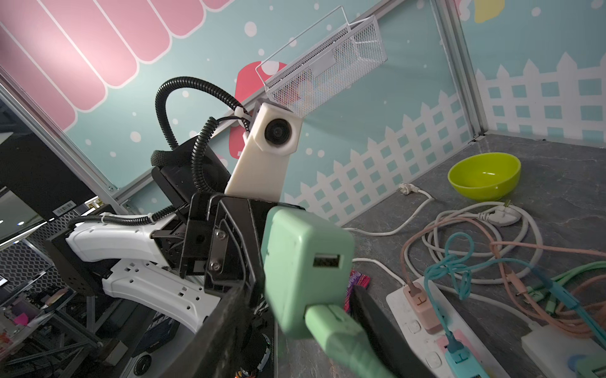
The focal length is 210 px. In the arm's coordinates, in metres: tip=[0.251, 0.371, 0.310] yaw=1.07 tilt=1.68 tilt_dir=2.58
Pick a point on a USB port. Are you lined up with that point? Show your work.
USB port: at (326, 260)
Spot straight below the gripper: (299, 303)
Offset right in the image ~ 0.023 m
Offset up in the image ~ -0.009 m, ignoring height (the point only appears above the landing spot because of the viewpoint)
Image right, in the arm's axes = (cos(yaw), sin(yaw)) = (cos(1.07), sin(1.07)) = (0.480, 0.877)
Image up, in the arm's axes = (-sin(yaw), cos(yaw)) = (-0.877, 0.480)
Move = offset right * image right + offset up * image up = 0.023 * (0.480, 0.877) + (-0.009) * (-0.877, 0.480) = (0.019, 0.016) m
Target = tip + move = (0.251, 0.371) + (0.019, 0.016) = (0.270, 0.387) m
Distance to move = sqrt(0.019**2 + 0.016**2) = 0.025 m
Lined up (within 0.02 m)? 0.025 >= 0.02, so no
